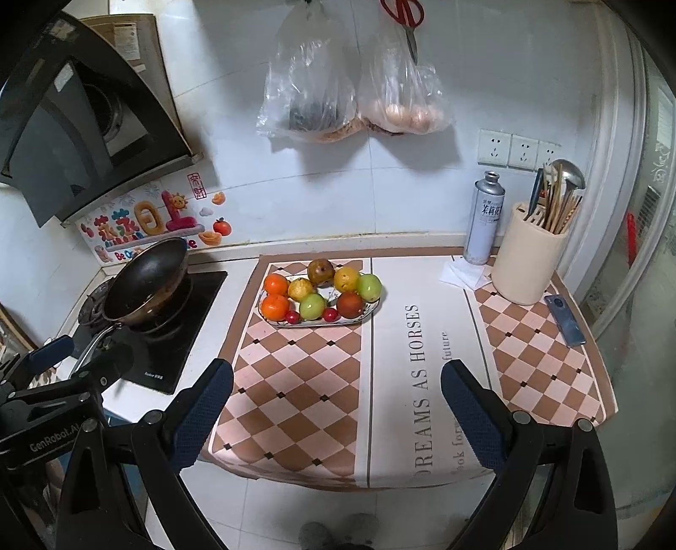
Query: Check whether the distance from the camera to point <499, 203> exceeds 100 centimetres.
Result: no
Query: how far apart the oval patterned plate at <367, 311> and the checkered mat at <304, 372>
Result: 17.8 centimetres
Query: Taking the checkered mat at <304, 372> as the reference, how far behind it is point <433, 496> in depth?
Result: 28.8 centimetres
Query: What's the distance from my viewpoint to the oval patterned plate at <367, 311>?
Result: 53.5 centimetres
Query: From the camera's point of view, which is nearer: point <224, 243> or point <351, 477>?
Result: point <351, 477>
